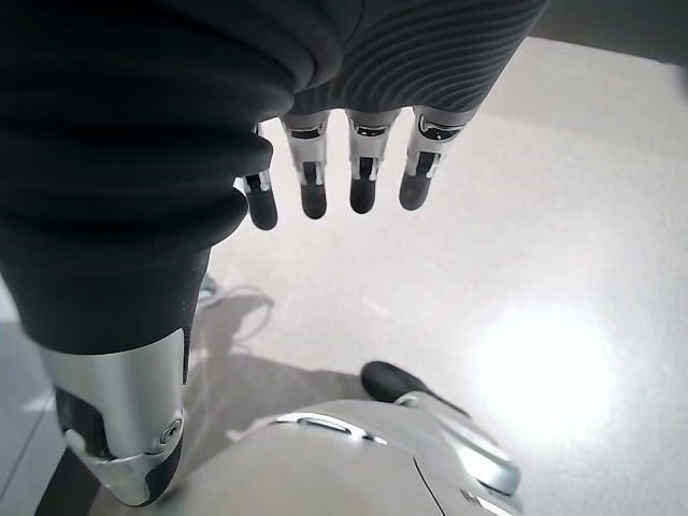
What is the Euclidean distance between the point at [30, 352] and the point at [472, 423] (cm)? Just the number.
63.4
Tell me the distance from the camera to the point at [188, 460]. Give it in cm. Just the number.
64.5
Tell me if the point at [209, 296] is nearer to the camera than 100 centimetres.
yes
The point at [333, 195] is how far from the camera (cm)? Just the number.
64.0
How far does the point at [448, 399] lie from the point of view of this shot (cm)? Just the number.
53.9
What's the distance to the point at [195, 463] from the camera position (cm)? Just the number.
64.0
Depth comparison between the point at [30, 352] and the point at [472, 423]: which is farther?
point at [472, 423]
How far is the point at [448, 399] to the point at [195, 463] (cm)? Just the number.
49.3
